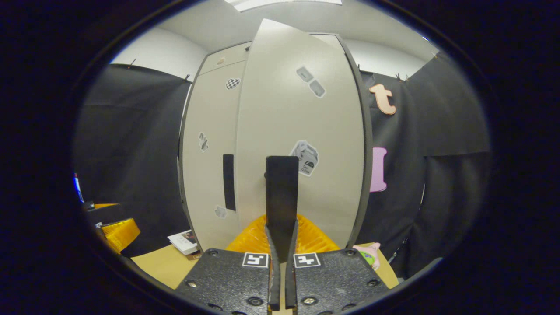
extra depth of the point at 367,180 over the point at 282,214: 130 millimeters.
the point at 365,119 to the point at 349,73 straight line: 136 millimeters.
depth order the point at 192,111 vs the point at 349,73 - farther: The point at 192,111.
